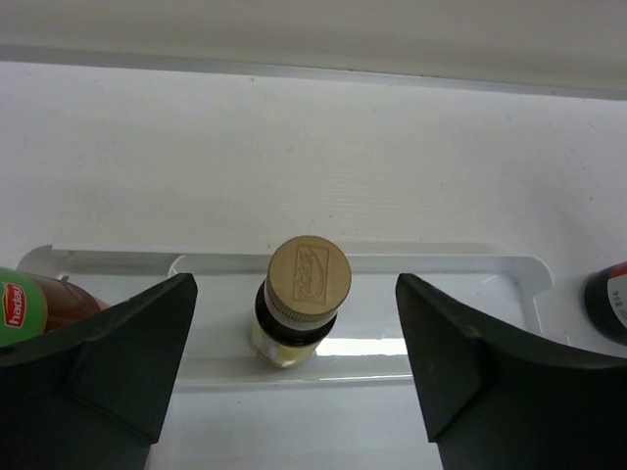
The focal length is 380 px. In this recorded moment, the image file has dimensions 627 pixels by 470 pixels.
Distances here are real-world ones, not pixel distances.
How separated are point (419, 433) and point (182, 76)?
0.347 meters

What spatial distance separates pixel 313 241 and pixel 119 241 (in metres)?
0.207

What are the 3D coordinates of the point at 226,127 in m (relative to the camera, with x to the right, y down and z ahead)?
(-0.069, -0.097, 0.329)

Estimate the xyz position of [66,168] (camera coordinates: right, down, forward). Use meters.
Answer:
(-0.189, -0.056, 0.298)

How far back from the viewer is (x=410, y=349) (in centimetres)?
13.4

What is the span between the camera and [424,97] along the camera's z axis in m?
0.368

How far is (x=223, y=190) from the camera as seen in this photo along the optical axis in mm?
306

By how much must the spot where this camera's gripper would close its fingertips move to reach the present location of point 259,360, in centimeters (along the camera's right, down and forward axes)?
(-2.7, 6.4, 10.7)

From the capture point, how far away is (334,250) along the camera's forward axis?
13.0 centimetres

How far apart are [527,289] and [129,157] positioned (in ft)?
1.097

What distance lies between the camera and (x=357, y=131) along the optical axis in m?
0.343

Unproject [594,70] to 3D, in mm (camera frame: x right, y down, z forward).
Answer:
(302, -179, 397)

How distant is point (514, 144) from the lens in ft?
1.178

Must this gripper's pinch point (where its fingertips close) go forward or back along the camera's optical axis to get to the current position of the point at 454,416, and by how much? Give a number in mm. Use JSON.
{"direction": "back", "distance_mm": 56}

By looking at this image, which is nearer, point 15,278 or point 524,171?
point 15,278

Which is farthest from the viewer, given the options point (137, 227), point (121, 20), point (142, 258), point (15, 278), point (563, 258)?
point (121, 20)

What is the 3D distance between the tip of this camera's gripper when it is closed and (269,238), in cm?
14.9

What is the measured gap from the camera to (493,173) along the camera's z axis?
1.128 feet

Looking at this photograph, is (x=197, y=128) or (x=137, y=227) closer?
(x=137, y=227)

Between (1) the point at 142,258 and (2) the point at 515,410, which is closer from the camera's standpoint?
(2) the point at 515,410

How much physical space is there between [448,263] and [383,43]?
0.733 feet

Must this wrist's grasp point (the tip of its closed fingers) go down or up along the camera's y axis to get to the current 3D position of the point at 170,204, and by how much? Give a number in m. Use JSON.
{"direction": "up", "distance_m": 0.045}

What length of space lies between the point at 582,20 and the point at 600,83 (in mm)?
105

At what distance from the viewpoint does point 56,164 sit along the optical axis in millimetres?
298

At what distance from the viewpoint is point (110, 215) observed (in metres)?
0.288

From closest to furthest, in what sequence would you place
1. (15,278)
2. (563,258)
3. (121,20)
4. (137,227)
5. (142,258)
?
(15,278)
(142,258)
(137,227)
(563,258)
(121,20)

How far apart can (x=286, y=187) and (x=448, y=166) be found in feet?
0.483
